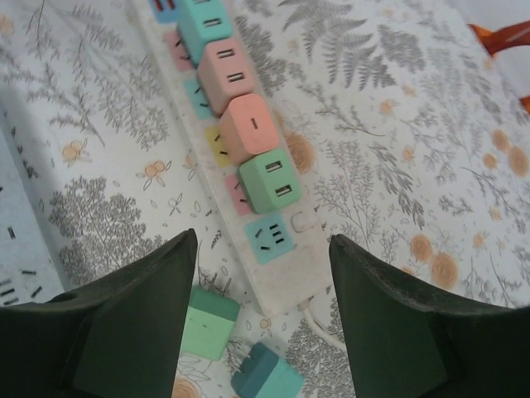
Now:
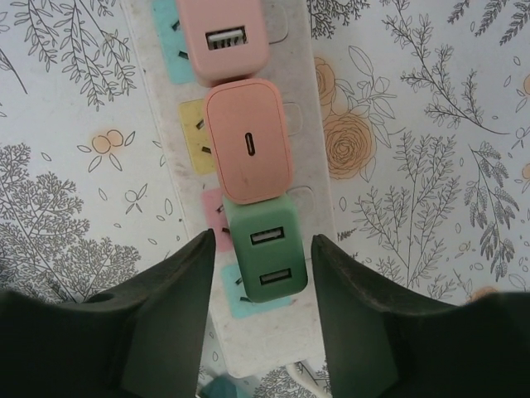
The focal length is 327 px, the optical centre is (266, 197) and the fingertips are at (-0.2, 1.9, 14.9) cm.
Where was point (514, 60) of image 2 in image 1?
[370, 97]
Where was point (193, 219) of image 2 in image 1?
[221, 195]
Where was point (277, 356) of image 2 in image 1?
[296, 292]
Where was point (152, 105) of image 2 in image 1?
[188, 133]
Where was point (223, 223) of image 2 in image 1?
[240, 196]
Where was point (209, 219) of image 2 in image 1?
[230, 194]
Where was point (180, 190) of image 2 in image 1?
[211, 177]
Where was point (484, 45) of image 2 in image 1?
[352, 92]
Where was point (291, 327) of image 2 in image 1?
[298, 266]
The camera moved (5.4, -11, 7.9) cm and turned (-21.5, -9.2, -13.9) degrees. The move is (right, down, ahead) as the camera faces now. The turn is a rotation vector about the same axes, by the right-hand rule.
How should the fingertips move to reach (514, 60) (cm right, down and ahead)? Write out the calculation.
Same point in image 1: (370, 97)
Lens distortion: small
Without the rotation = (370, 97) rotated by (21.5, 9.2, 13.9) degrees = (508, -31)
Disparity in y = -31 − 60 = -91 px
Pixels from centre = -31 − 197 = -228 px
Depth = (focal length × move down − pixels from centre × move ahead) / disparity = (327 × (-11) − (-228) × 7.9) / (-91) = (-3597 − (-1801.2)) / (-91) = -1795.8 / (-91) = 19.7 cm
Right of the camera ≈ 15.1 cm
Down from the camera ≈ -8.4 cm
From the fingertips = (right, down, depth) − fingertips = (15.1, -8.4, 19.7) − (-0.2, 1.9, 14.9) = (15.3, -10.3, 4.8) cm
Between the fingers? no
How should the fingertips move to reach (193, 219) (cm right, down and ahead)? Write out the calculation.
Same point in image 1: (221, 195)
Lens distortion: small
Without the rotation = (221, 195) rotated by (21.5, 9.2, 13.9) degrees = (290, 62)
Disparity in y = 62 − 219 = -157 px
Pixels from centre = 62 − 197 = -135 px
Depth = (focal length × move down − pixels from centre × move ahead) / disparity = (327 × (-11) − (-135) × 7.9) / (-157) = (-3597 − (-1066.5)) / (-157) = -2530.5 / (-157) = 16.1 cm
Right of the camera = (x − centre x) × depth / focal length = (193 − 266) × 16.1 / 327 = -3.6 cm
Down from the camera = (y − centre y) × depth / focal length = (219 − 197) × 16.1 / 327 = 1.1 cm
From the fingertips = (right, down, depth) − fingertips = (-3.6, 1.1, 16.1) − (-0.2, 1.9, 14.9) = (-3.4, -0.8, 1.2) cm
Between the fingers? maybe
